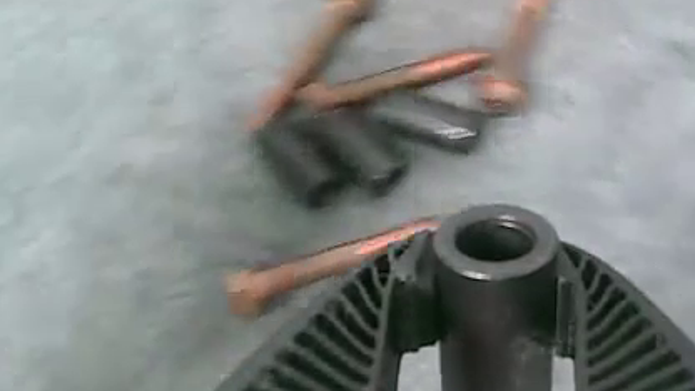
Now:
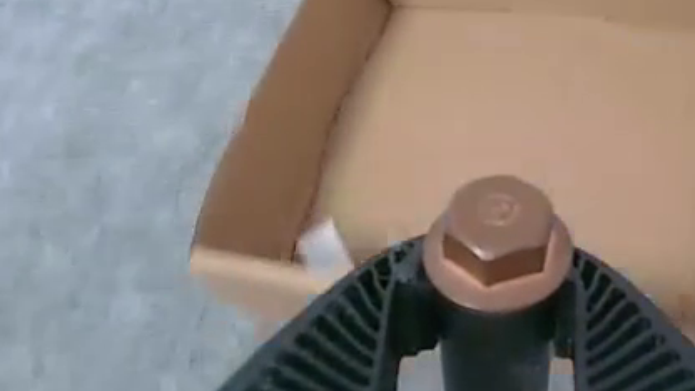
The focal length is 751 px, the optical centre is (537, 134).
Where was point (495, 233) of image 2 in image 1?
moved
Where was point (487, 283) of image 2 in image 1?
moved
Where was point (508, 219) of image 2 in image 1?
moved
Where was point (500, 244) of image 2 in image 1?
moved
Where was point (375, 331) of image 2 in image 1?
on the gripper
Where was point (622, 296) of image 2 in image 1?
on the gripper
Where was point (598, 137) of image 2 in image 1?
out of view
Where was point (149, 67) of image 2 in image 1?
out of view
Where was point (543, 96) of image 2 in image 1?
out of view
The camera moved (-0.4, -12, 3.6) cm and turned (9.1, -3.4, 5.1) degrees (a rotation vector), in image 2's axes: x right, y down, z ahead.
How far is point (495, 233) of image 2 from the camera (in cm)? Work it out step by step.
Match in image 1: it moved, so can't triangulate
Depth ≈ 10.9 cm
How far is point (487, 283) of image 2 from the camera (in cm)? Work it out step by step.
Match in image 1: it moved, so can't triangulate
Depth ≈ 11.0 cm
